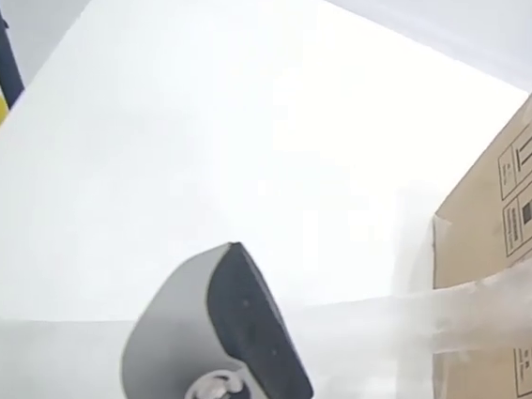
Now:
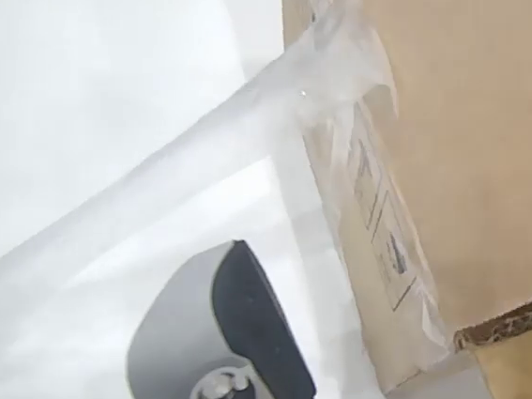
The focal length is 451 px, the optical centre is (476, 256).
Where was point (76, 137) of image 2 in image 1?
[246, 199]
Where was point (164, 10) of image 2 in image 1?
[350, 118]
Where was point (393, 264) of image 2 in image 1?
out of view
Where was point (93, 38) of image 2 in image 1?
[288, 121]
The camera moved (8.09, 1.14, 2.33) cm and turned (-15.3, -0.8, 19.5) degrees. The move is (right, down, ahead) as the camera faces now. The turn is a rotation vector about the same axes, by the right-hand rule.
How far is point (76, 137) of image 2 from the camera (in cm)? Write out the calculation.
Match in image 1: (246, 199)
Lens distortion: too large to triangulate
Depth ≈ 27.1 cm
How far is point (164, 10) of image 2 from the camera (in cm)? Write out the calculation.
Match in image 1: (350, 118)
Lens distortion: too large to triangulate
Depth ≈ 32.1 cm
